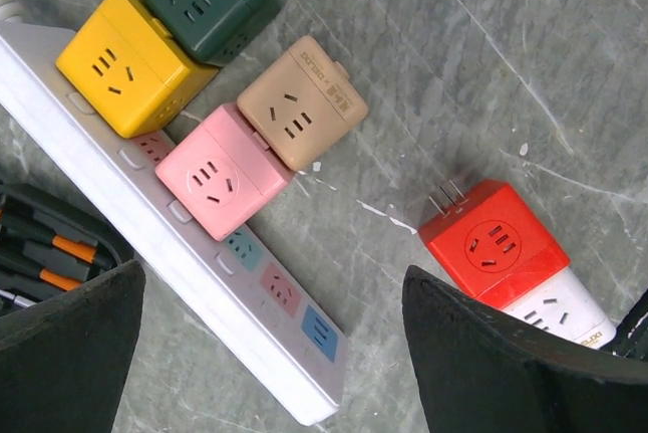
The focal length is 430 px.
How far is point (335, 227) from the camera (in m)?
0.321
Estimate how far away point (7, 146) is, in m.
0.326
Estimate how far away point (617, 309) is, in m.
0.318
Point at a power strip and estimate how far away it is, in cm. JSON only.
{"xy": [228, 277], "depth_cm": 26.1}
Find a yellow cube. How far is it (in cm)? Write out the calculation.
Location: (124, 64)
Opposite edges: (94, 107), (166, 30)
Span in pixels = √((166 - 94)² + (107 - 30)²) = 105 px
Actual span ≈ 6.1 cm
Depth = focal length × actual span / span in pixels = 430 × 6.1 / 105 = 25.0 cm
